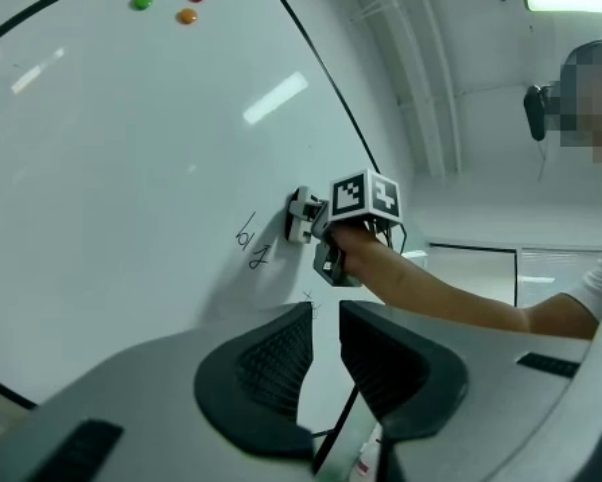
Can you tell how far the surface at (477,98) is from the camera? (in feet) Digits only. 4.4
How far off is the surface at (457,80) from whoever took this picture? (in feet) Digits only. 4.3
the camera and the surface at (467,222) more than 2.9 feet apart? Reply YES or NO. YES
delta depth the surface at (446,183) vs the surface at (190,94)? (in feet) Digits only. 6.4
From where this photo was taken, how far away is the surface at (427,241)? (in feet) Digits only. 6.7
